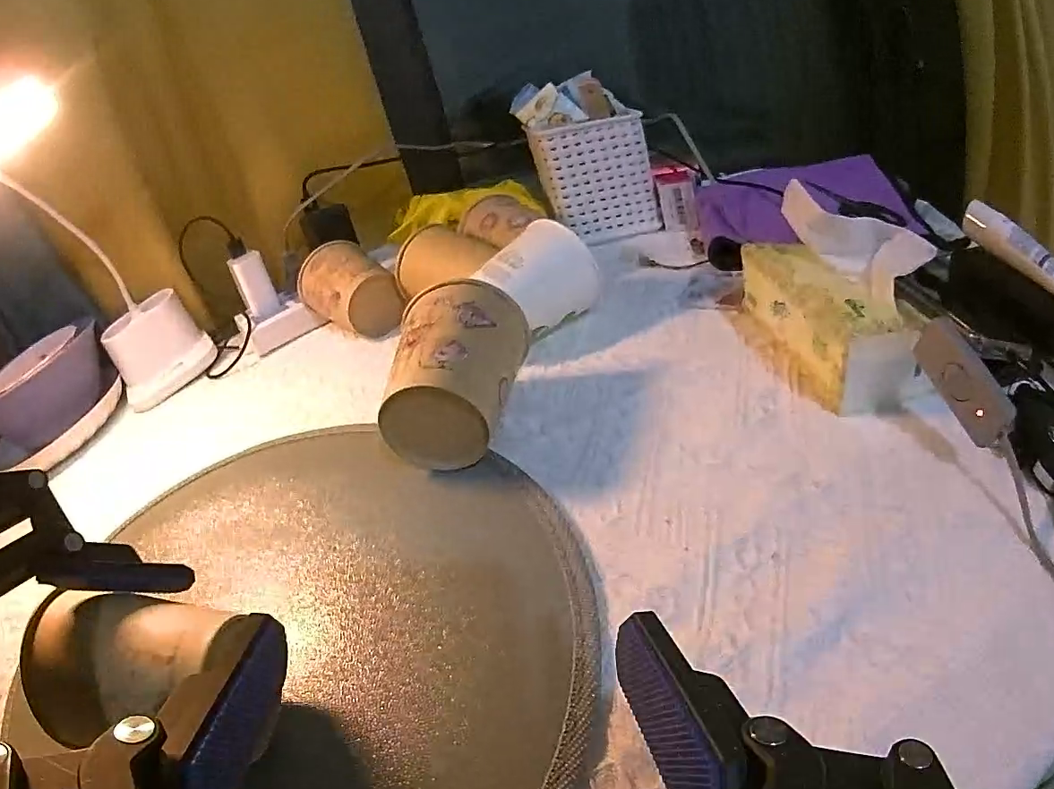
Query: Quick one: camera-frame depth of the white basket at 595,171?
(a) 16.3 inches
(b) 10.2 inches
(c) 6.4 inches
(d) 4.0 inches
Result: (a)
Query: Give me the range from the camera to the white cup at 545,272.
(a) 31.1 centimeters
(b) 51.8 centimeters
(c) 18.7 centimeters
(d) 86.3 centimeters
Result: (a)
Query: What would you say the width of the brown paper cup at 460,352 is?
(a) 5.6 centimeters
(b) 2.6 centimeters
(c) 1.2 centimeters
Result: (a)
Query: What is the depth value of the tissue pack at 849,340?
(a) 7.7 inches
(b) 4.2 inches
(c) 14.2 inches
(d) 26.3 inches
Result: (a)
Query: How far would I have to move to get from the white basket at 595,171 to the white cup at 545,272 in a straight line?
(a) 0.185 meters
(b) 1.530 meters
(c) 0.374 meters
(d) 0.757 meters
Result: (a)
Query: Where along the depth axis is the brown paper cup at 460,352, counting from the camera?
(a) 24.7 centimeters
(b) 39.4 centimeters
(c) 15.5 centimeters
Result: (a)
